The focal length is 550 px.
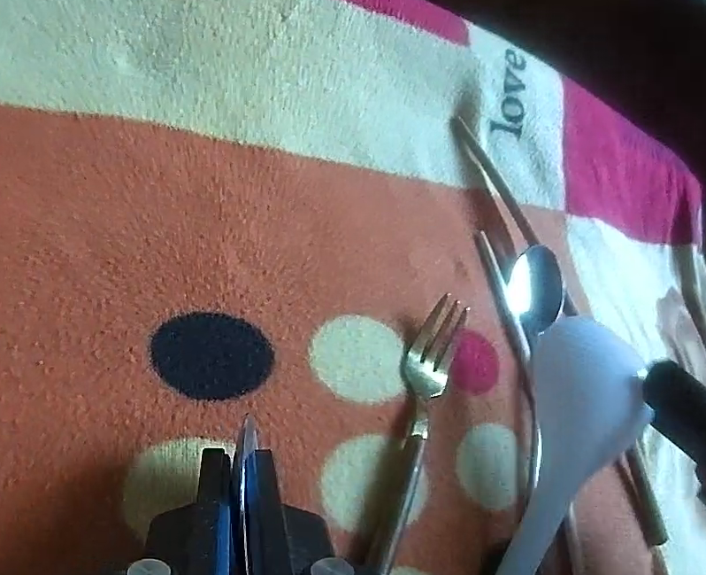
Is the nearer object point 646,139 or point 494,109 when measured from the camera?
point 494,109

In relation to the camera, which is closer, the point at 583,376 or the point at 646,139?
the point at 583,376

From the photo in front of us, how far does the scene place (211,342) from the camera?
0.495 ft

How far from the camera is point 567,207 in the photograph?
1.030 feet

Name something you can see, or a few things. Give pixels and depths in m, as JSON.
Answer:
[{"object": "gold fork", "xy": [426, 379], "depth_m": 0.185}, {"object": "patchwork fleece blanket", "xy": [28, 220], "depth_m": 0.139}, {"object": "steel spoon", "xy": [533, 286], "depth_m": 0.241}]

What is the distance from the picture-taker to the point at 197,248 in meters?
0.166

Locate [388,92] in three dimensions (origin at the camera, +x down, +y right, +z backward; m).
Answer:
(-0.092, 0.020, -0.249)

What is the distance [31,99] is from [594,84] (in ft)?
3.086

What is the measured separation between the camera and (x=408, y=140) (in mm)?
253

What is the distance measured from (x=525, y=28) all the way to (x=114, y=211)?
30.50 inches

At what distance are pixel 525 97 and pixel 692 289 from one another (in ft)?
0.772

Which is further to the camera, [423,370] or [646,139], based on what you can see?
[646,139]

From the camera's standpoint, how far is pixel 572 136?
32.2cm

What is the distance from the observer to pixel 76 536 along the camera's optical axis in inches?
4.07

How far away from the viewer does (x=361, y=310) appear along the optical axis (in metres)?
0.189

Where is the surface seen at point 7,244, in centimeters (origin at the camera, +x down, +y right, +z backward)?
(-1.4, -9.6, -13.2)

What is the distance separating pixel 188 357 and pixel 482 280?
143mm

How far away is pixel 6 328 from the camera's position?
0.393ft
